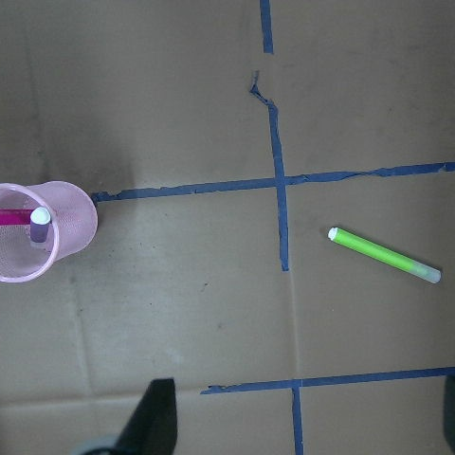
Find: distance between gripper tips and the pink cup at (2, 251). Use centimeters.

Roughly 38.7 cm.

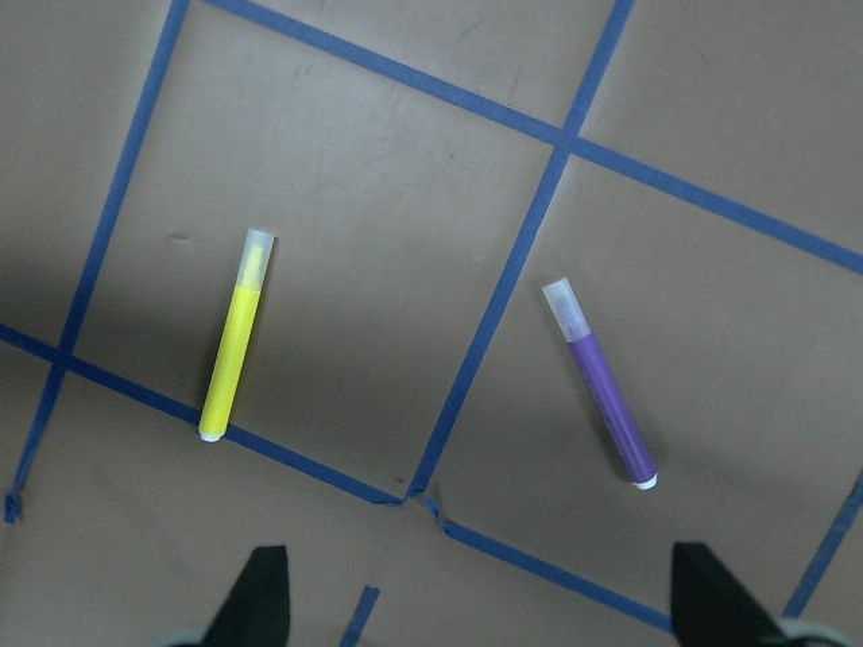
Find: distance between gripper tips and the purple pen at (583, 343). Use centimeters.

Roughly 21.8 cm.

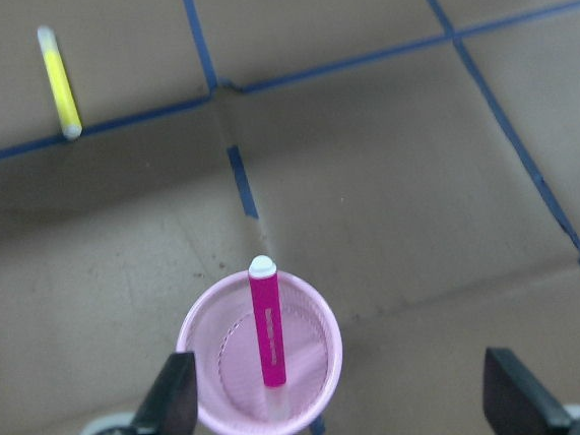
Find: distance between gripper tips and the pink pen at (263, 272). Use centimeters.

Roughly 10.0 cm.

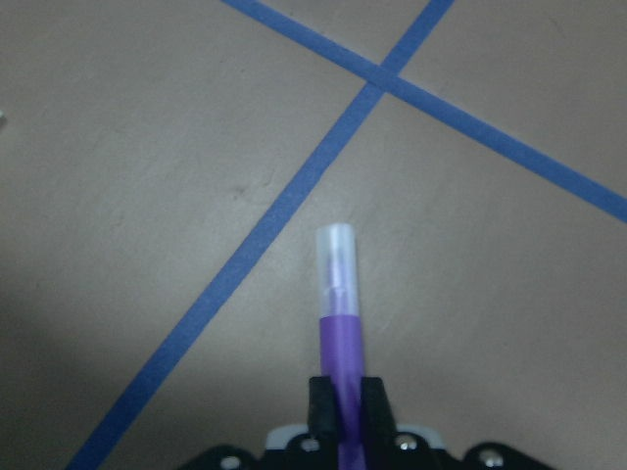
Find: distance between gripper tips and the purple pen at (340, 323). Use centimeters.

Roughly 2.7 cm.

